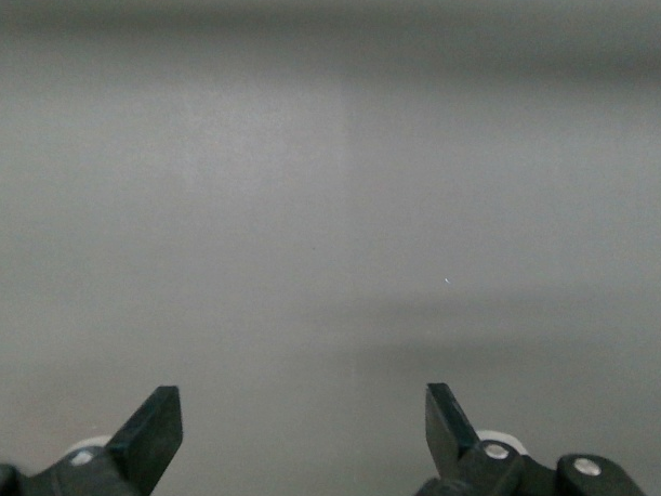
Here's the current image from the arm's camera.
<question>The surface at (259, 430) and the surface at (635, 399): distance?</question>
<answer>about 55.8 cm</answer>
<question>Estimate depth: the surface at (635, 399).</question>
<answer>about 61.2 cm</answer>
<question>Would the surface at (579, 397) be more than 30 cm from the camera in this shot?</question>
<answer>yes</answer>
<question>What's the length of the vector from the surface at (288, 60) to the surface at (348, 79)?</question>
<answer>about 8.3 cm</answer>
